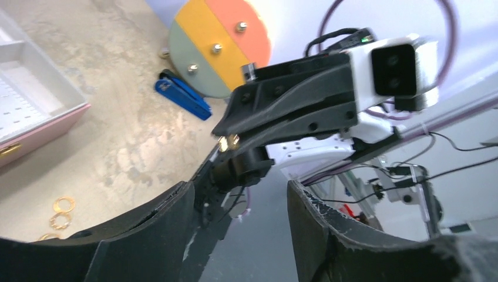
does the gripper need to shift right to line up with the box seen at [42, 90]
(yes/no)
No.
Moving forward 400 mm along where it's aimed, does the hand stay short of the box seen at [42, 90]? (yes/no)
No.
